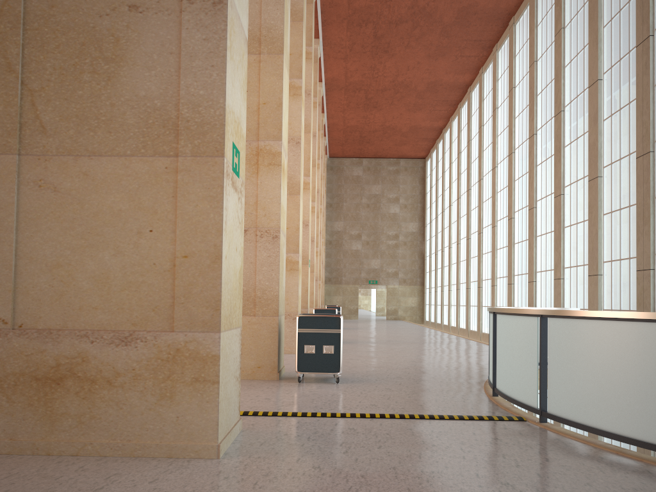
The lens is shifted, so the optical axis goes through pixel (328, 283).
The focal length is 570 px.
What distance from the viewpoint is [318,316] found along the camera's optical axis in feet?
41.8

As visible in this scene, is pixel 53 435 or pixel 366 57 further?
pixel 366 57

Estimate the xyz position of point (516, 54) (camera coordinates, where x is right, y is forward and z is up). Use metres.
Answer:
(10.05, 30.31, 12.21)

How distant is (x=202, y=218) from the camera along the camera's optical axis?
6.67m

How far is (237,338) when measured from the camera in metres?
7.78

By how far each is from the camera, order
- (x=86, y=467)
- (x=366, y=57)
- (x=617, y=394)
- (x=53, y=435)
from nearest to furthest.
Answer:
(x=86, y=467) → (x=53, y=435) → (x=617, y=394) → (x=366, y=57)

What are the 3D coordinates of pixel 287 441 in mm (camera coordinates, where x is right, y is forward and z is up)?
(-533, 7429, -2069)

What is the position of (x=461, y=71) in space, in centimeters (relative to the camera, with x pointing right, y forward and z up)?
(890, 3779, 1412)

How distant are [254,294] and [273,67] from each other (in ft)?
17.6

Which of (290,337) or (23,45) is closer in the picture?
(23,45)

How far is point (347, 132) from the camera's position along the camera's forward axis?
5193 cm

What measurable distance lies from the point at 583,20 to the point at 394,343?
15.1 m

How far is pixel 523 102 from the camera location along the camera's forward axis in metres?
29.0

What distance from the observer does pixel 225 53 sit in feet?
22.1

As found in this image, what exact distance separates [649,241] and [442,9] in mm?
18892

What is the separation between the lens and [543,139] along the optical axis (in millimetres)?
26068

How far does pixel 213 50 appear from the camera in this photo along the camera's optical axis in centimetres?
673

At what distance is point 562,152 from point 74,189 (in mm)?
21546

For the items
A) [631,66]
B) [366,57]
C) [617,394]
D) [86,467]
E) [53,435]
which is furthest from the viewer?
[366,57]

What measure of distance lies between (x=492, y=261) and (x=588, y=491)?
96.3 feet

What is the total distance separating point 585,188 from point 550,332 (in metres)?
15.1

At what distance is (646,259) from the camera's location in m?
17.0
